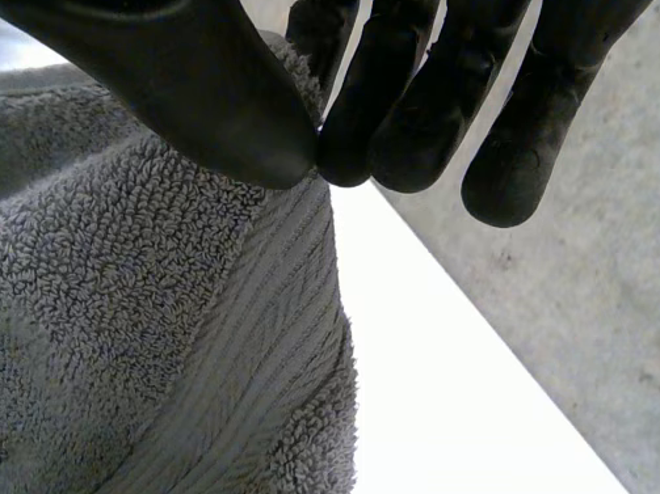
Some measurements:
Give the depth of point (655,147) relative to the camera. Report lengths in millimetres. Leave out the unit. 550
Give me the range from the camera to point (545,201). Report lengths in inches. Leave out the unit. 24.5
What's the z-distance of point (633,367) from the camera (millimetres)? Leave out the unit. 592
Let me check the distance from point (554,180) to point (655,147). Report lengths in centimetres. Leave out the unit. 11.0
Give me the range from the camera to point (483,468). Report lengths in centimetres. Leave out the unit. 48.3
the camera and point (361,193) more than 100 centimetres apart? No.
